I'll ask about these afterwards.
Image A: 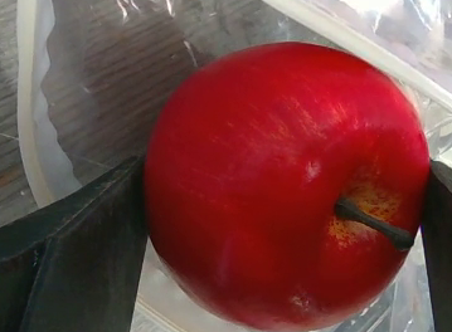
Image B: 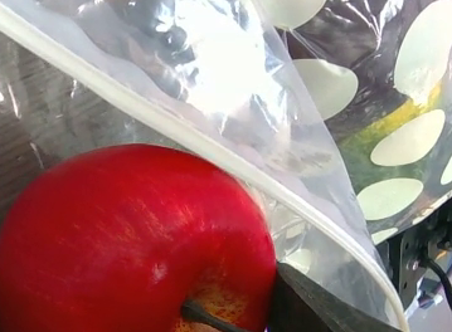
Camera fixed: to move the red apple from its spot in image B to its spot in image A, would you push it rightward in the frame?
yes

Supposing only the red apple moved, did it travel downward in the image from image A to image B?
yes

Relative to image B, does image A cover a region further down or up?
down

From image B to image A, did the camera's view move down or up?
down

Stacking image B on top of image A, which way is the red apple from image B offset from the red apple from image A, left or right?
left

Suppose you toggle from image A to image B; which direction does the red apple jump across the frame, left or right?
left

